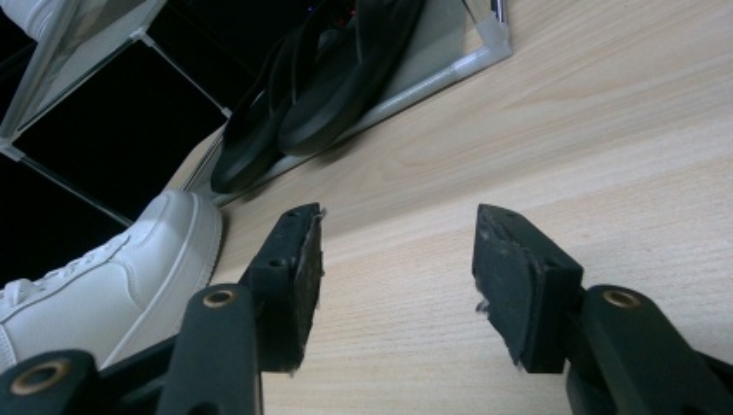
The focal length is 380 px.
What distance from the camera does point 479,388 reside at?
116 millimetres

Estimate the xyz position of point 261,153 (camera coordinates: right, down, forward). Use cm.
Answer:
(-9.0, -4.7, 32.5)

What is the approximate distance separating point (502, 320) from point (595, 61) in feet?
0.476

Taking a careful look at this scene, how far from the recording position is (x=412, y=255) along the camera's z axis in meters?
0.170

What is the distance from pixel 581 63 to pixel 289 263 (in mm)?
172

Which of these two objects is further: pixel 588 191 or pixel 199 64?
pixel 199 64

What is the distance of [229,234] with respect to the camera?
0.337 metres

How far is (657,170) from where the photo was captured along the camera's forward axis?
0.121m

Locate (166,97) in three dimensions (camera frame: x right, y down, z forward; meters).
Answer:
(-0.844, -0.465, 1.584)

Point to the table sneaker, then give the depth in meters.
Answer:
(104, 277), 0.258 meters

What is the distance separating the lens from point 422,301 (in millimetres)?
150

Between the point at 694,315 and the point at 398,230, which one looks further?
the point at 398,230

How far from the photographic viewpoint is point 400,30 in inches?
12.19

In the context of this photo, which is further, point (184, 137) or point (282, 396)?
point (184, 137)

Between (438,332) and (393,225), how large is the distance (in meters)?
0.068

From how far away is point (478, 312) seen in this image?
131 mm

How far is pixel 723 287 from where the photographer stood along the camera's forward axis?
9.3 centimetres

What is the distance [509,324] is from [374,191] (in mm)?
150
